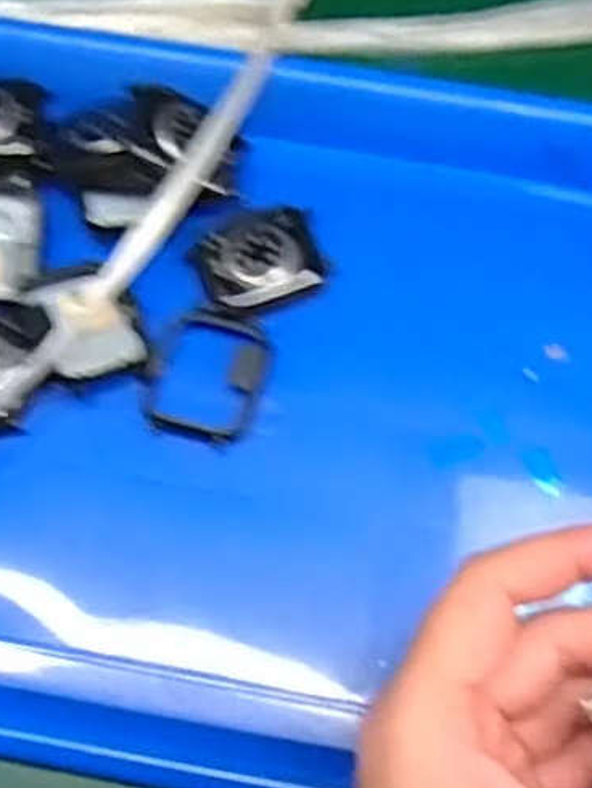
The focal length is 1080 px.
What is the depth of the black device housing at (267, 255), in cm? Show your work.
Edges: (199, 280), (317, 240)
True span ~ 4.4 cm
Apparent span = sqrt((317 - 199)**2 + (280 - 240)**2) = 125 px
Distance = focal length * true span / apparent span = 1080 * 4.4 / 125 = 38.0 cm
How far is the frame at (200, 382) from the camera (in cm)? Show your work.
Edges: (227, 315), (190, 439)
True span ~ 4.5 cm
Apparent span = sqrt((227 - 190)**2 + (439 - 315)**2) = 129 px
Distance = focal length * true span / apparent span = 1080 * 4.5 / 129 = 37.7 cm
